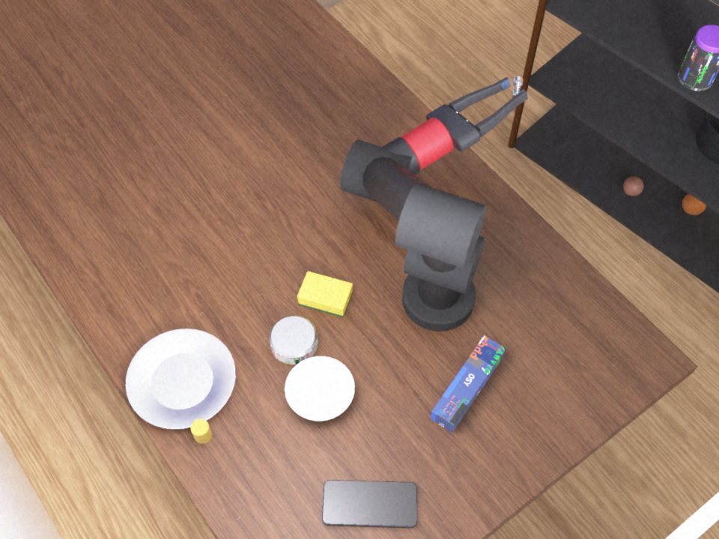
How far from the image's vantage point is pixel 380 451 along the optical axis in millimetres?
1522

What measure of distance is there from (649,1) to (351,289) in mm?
1189

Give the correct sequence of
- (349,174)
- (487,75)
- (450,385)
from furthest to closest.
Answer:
(487,75)
(349,174)
(450,385)

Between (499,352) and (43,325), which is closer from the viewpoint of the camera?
(499,352)

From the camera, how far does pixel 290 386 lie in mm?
1559

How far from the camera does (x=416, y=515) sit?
145.8cm

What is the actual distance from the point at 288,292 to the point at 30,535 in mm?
672

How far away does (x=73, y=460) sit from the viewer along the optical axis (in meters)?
2.227

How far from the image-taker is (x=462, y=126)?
1.691 meters

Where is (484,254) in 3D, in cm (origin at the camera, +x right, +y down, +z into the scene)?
(23.8, -2.8, 172.5)

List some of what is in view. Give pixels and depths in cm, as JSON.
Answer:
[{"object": "plate", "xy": [180, 378], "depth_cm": 158.9}, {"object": "can", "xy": [293, 339], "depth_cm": 159.3}]

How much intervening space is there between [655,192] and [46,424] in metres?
1.797

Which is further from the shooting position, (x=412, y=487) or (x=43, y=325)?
(x=43, y=325)

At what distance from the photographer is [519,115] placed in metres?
2.604

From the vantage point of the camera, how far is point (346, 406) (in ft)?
5.006

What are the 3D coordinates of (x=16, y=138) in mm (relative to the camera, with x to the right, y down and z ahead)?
(-711, -271, 1875)

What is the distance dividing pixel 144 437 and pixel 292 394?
2.765 feet

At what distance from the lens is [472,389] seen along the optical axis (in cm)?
154.1
